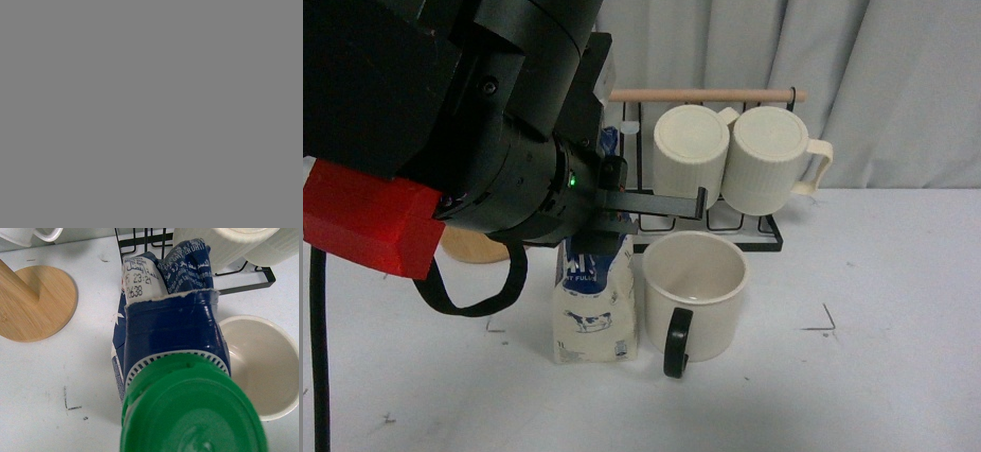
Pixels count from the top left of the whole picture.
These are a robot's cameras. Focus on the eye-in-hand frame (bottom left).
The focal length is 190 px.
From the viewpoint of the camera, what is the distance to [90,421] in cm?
22.0

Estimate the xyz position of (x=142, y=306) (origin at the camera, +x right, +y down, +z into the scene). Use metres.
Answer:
(-0.002, -0.012, 0.064)

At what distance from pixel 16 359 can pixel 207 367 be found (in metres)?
0.27

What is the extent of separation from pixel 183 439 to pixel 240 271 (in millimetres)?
301

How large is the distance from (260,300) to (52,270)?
0.32 metres

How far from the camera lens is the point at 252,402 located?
199mm

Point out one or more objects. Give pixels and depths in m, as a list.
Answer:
- cup (262, 363): 0.208 m
- green cap (191, 410): 0.058 m

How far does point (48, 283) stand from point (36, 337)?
0.09 m

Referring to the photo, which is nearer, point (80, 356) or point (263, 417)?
point (263, 417)

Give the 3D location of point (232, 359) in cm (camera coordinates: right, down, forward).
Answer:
(10.8, 2.1, 23.9)

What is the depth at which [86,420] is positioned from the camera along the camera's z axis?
0.723 ft

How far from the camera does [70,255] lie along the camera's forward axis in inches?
12.07

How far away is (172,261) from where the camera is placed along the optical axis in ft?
0.22

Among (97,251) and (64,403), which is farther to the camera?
(97,251)

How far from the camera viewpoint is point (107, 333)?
0.26 m

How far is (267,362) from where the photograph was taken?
199 millimetres

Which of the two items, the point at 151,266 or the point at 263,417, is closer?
the point at 151,266

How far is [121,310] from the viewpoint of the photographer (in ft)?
0.37
